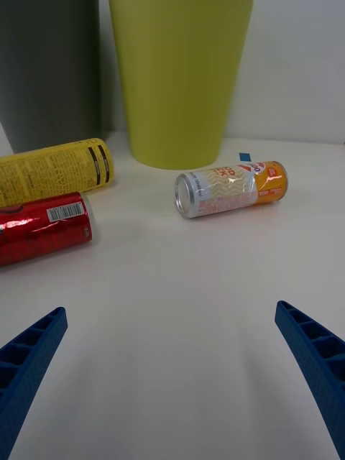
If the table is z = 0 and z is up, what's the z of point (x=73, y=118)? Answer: 2.7 inches.
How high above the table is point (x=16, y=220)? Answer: 1.9 inches.
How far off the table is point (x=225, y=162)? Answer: 0.0 inches.
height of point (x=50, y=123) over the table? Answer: 2.5 inches.
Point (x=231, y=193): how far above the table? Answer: 1.4 inches.
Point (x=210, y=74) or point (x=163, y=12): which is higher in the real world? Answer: Point (x=163, y=12).
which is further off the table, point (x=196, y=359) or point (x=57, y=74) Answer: Point (x=57, y=74).
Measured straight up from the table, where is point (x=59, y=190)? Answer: 0.9 inches.
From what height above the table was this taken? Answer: 7.6 inches.
